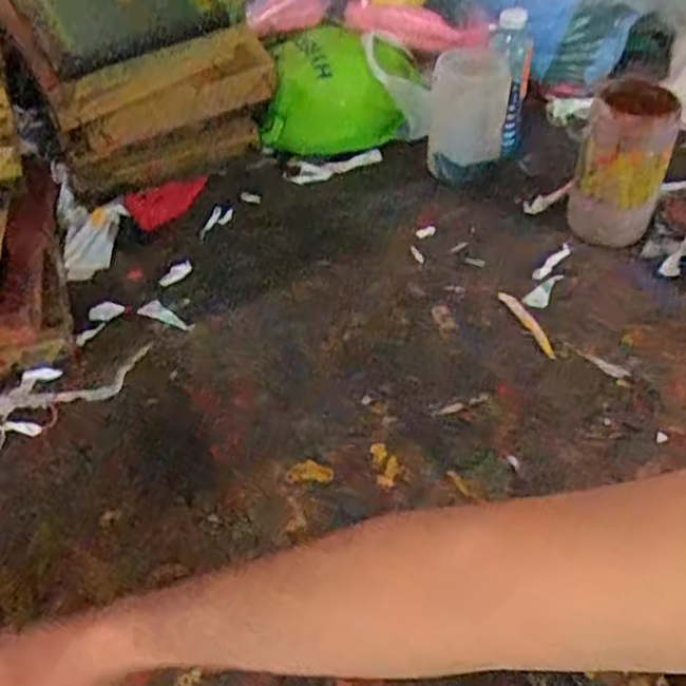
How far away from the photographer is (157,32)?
0.81 m

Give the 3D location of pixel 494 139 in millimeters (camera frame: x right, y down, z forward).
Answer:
(185, -248, 895)

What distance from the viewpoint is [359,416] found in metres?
0.69

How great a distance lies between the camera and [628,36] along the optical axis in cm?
107.6

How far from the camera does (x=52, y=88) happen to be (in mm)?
773

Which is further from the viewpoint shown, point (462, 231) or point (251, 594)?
point (462, 231)

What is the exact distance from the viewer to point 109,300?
0.80 metres

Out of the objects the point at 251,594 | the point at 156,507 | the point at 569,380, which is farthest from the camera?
the point at 569,380

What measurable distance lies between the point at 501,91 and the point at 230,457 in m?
0.55

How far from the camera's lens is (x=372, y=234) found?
0.87 m

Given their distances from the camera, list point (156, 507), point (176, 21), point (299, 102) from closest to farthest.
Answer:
point (156, 507) < point (176, 21) < point (299, 102)

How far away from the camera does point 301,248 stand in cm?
84.1

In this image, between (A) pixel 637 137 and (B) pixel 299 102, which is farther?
(B) pixel 299 102

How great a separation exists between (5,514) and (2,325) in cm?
18.4

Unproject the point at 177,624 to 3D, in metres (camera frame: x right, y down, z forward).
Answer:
(-0.096, 0.164, 0.427)

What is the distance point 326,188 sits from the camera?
0.95 m

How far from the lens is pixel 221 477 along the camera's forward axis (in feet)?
2.13

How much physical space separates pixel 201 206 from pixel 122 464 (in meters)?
0.37

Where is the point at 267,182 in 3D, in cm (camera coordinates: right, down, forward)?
(-9.7, -20.7, 94.3)

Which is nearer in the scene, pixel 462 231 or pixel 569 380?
pixel 569 380

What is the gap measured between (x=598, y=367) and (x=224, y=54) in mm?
536

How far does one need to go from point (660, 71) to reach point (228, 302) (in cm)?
79.2

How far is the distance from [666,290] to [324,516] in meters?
0.45
